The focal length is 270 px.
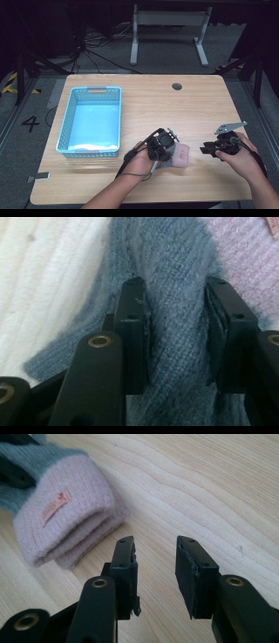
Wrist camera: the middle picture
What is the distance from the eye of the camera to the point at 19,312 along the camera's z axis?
145 mm

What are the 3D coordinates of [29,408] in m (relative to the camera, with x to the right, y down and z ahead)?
(-0.024, 0.019, 0.062)

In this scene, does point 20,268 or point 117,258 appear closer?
point 117,258

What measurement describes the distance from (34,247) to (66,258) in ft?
0.061

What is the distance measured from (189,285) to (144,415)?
4.8 centimetres

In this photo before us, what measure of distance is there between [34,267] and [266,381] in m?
0.127

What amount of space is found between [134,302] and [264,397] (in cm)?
4.8

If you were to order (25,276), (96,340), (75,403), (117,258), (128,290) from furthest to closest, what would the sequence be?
(25,276) → (117,258) → (128,290) → (96,340) → (75,403)

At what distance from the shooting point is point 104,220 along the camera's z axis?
146 mm

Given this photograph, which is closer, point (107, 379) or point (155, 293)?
point (107, 379)

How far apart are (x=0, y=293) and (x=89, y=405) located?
4.51 inches

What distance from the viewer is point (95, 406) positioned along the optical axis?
0.182ft

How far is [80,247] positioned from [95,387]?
0.341ft

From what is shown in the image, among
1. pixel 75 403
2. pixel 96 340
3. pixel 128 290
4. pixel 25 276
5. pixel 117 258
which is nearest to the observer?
pixel 75 403

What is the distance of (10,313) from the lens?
0.145 metres

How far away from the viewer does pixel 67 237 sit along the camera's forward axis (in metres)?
0.147

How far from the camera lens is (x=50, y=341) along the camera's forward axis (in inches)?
5.62

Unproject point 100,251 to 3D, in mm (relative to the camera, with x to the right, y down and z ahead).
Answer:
(-21, -38, 146)

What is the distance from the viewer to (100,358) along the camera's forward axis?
70mm

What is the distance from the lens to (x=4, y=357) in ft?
0.473

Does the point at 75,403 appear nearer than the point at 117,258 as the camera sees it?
Yes

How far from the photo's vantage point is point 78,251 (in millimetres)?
146

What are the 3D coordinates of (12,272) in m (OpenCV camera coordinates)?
(-0.067, -0.026, 0.146)
